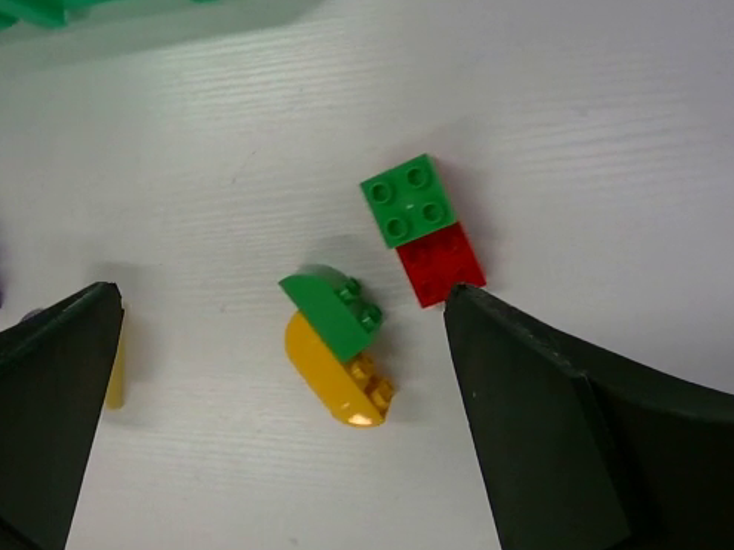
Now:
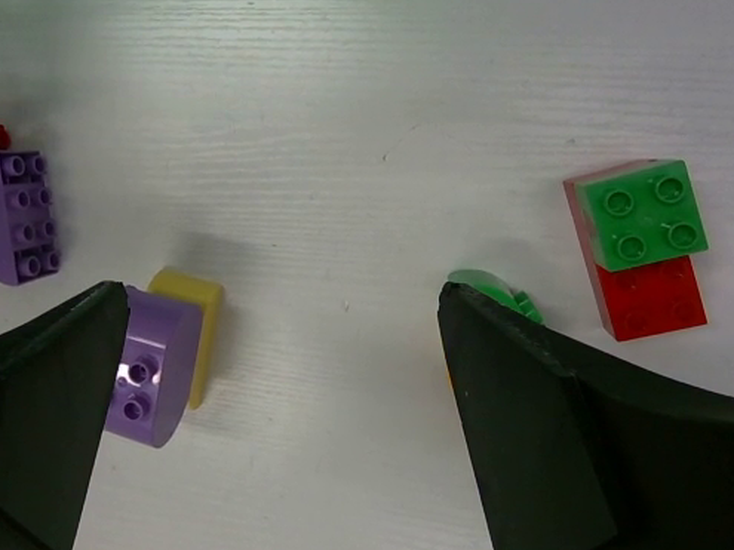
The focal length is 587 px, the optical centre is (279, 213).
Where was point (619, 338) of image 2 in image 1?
[422, 306]
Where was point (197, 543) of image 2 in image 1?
[134, 529]
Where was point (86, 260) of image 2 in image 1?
[21, 294]
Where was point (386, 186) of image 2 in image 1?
[238, 204]
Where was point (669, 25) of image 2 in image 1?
[431, 47]
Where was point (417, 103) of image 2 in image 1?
[252, 133]
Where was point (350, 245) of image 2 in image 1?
[218, 256]
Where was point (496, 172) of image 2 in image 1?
[319, 181]
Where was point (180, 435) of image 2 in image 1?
[106, 433]
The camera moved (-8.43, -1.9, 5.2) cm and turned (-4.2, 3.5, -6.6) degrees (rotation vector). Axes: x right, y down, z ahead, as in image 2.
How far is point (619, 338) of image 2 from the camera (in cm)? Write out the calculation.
In image 1: (422, 306)
Lens distortion: small
Without the rotation = (422, 306) rotated by (4.2, -3.5, 6.6) degrees = (375, 275)
Shift in x = 375 - 619 = -244 px
Pixels from centre = 375 - 279 = 96 px
Depth = (focal length * move right - pixels from centre * move ahead) / shift = (587 * (-8.43) - 96 * 5.2) / (-244) = (-4948.41 - 499.2) / (-244) = -5447.61 / (-244) = 22.3 cm
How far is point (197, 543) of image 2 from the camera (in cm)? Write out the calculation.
In image 1: (134, 529)
Lens distortion: small
Without the rotation = (134, 529) rotated by (4.2, -3.5, 6.6) degrees = (69, 461)
Shift in x = 69 - 197 = -128 px
Pixels from centre = 69 - 279 = -210 px
Depth = (focal length * move right - pixels from centre * move ahead) / shift = (587 * (-8.43) - (-210) * 5.2) / (-128) = (-4948.41 - (-1092)) / (-128) = -3856.41 / (-128) = 30.1 cm
